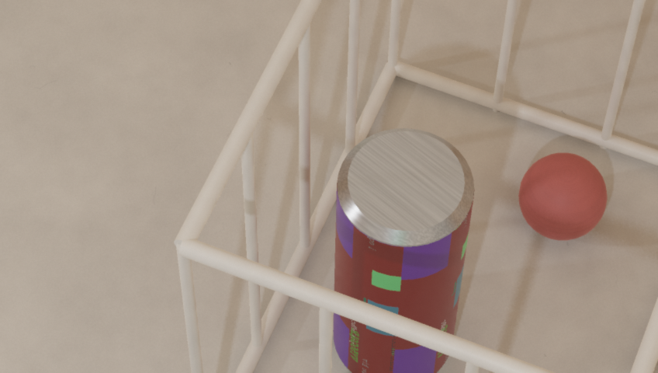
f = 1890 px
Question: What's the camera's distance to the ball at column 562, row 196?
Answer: approx. 83.5 cm

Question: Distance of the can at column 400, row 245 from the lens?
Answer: approx. 71.4 cm

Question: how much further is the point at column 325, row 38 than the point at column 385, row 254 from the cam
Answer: approx. 20.2 cm

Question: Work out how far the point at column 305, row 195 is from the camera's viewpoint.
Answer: approx. 81.4 cm

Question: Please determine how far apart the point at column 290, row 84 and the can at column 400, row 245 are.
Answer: approx. 21.3 cm

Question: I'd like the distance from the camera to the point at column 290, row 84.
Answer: approx. 91.0 cm

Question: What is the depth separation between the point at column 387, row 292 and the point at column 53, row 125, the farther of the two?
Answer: approx. 14.9 cm

